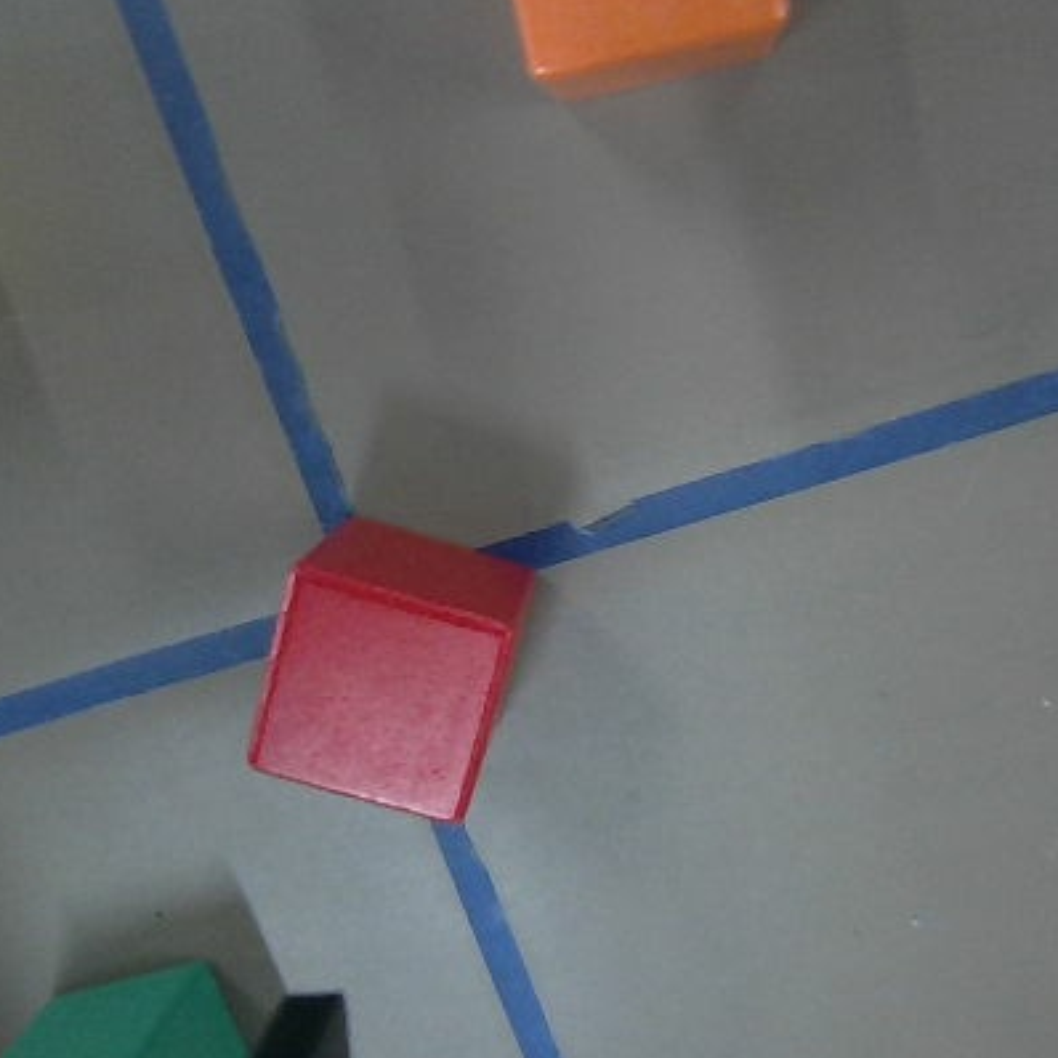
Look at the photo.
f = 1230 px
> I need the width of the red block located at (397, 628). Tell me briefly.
It's about 49 millimetres across.
